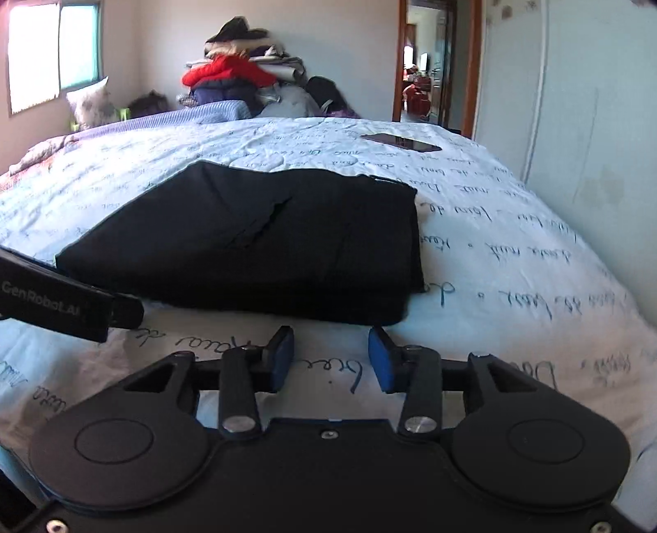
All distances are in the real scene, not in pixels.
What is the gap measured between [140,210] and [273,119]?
0.668 m

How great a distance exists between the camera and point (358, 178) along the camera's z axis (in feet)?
0.894

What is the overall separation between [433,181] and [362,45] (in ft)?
8.317

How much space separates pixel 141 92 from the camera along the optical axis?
8.185ft

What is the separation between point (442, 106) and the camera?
3690 millimetres

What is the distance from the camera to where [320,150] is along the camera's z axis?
482 mm

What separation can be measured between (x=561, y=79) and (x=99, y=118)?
9.789ft

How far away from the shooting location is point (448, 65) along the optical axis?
3356 millimetres

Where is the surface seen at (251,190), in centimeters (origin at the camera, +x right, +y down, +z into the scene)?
(-7.3, -7.0, 27.2)

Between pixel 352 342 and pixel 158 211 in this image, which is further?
pixel 158 211

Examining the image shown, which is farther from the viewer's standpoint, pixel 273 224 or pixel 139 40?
pixel 139 40

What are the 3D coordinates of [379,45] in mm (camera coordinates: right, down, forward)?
(426, -1904, 2119)

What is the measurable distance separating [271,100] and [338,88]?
27.60 inches

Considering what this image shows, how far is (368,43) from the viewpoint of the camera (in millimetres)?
2122

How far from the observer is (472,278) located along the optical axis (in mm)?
196

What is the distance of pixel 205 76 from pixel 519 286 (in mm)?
2408

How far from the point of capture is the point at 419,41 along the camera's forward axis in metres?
3.411

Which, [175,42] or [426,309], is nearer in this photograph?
[426,309]

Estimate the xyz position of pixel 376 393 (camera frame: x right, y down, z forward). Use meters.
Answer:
(0.020, 0.058, 0.126)

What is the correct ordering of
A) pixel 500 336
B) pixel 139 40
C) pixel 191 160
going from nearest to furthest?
pixel 500 336, pixel 191 160, pixel 139 40

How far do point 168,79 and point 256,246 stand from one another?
3.376m

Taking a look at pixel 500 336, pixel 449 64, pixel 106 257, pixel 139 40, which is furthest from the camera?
pixel 449 64

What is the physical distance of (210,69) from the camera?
5.776 feet
